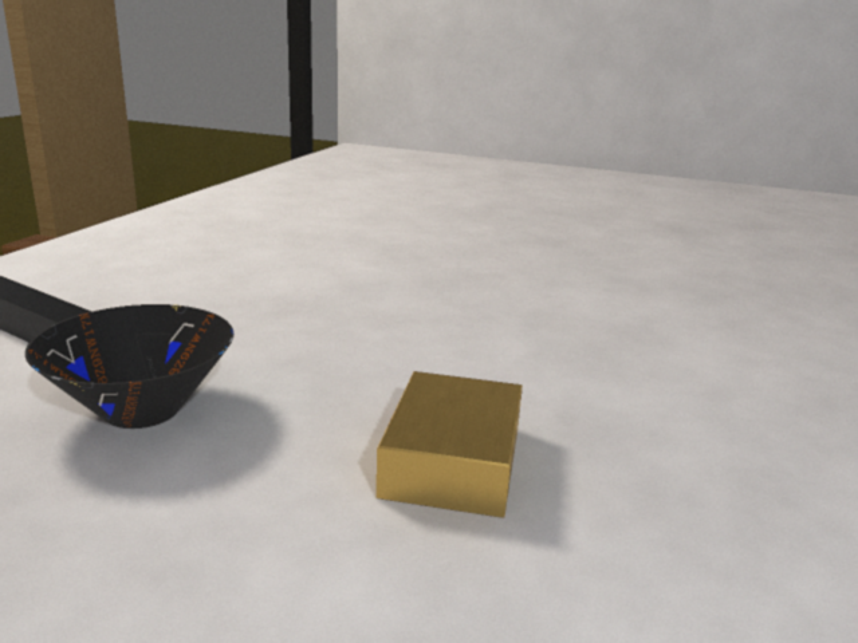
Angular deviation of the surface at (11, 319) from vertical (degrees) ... 0
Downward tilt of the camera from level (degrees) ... 23
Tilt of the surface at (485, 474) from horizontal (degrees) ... 90
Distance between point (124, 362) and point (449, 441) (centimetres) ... 18.9
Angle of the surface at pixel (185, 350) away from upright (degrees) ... 37
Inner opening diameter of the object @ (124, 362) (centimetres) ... 9.2
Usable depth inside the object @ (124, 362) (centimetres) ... 3.4
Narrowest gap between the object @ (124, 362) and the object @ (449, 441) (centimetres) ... 8.7
